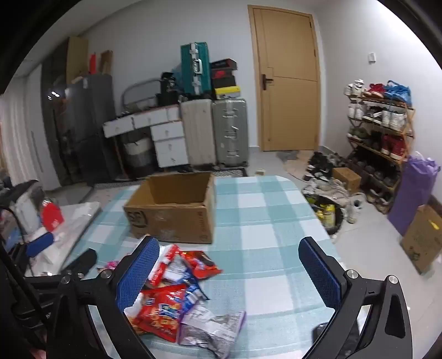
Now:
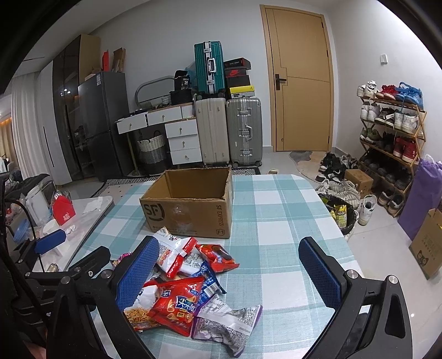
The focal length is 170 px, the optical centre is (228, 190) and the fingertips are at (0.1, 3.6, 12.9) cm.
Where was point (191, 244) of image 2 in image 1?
[173, 251]
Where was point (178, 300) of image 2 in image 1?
[161, 307]
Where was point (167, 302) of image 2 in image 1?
[151, 310]
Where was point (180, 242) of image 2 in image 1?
[163, 249]
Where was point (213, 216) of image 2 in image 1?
[195, 222]
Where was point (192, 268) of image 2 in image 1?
[176, 275]
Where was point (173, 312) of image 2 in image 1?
[157, 320]
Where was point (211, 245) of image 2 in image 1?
[193, 251]
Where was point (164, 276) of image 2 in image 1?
[149, 284]
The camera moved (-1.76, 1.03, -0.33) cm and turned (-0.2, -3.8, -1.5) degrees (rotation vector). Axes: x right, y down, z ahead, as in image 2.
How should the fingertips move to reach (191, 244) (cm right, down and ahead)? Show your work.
In image 1: (173, 251)
Lens distortion: small
Without the rotation = (173, 251) rotated by (0.2, 3.8, 1.5) degrees = (184, 248)
Shift in x = 184 − 191 = -7 px, too small to triangulate
Depth ≈ 32.7 cm
Right of the camera ≈ -7.5 cm
Down from the camera ≈ 11.0 cm
From the fingertips = (right, down, depth) − fingertips = (-7.5, 11.0, 32.7) − (0.1, 3.6, 12.9) = (-7.6, 7.4, 19.8) cm
Would closing now pinch that exact spot? no
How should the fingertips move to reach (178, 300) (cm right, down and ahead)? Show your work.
In image 1: (161, 307)
Lens distortion: too large to triangulate
Depth ≈ 21.1 cm
Right of the camera ≈ -7.6 cm
Down from the camera ≈ 16.6 cm
From the fingertips = (right, down, depth) − fingertips = (-7.6, 16.6, 21.1) − (0.1, 3.6, 12.9) = (-7.7, 13.0, 8.2) cm
Would closing now pinch that exact spot? no
